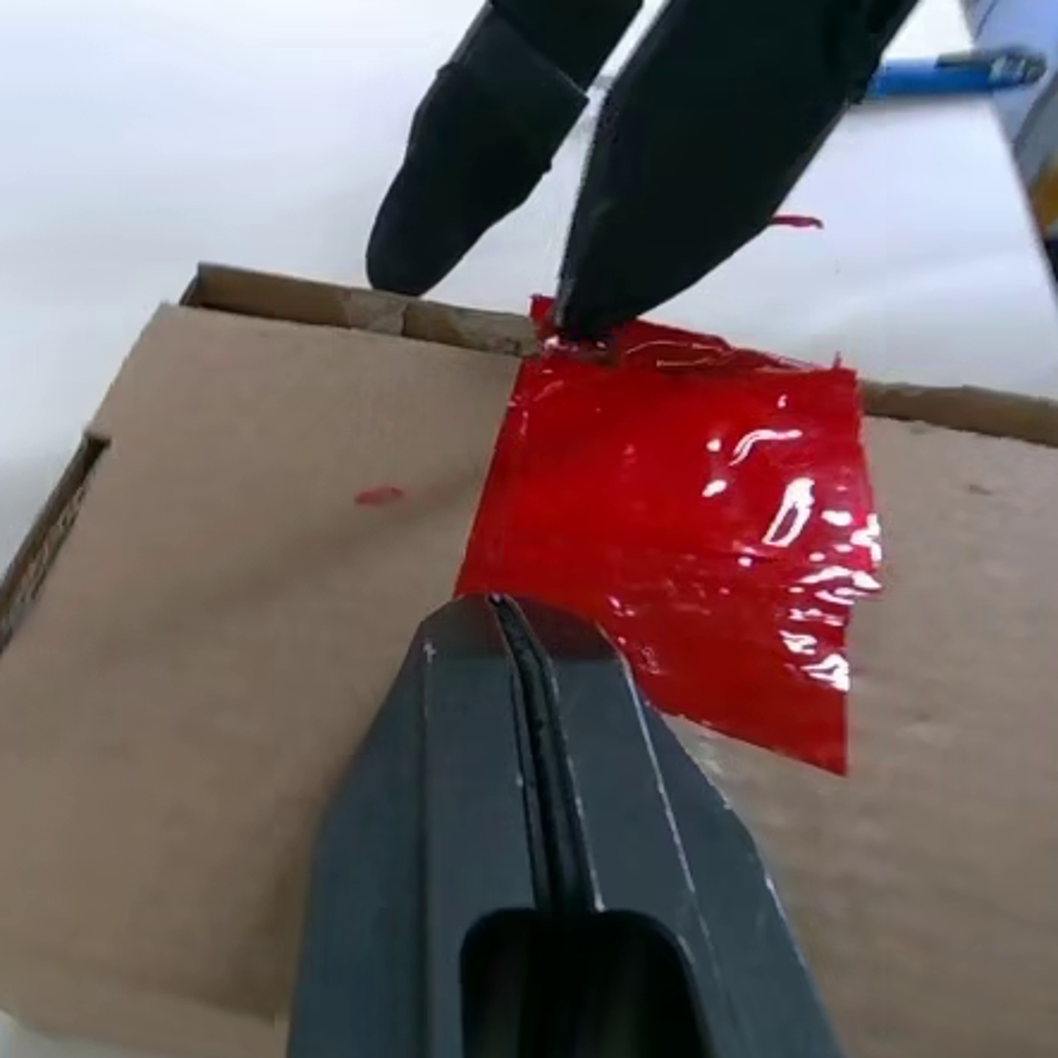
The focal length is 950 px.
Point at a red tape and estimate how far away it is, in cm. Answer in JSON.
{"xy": [679, 497], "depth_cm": 11.5}
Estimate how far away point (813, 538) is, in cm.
11.1
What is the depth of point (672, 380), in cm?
12.8
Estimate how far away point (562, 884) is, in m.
0.059
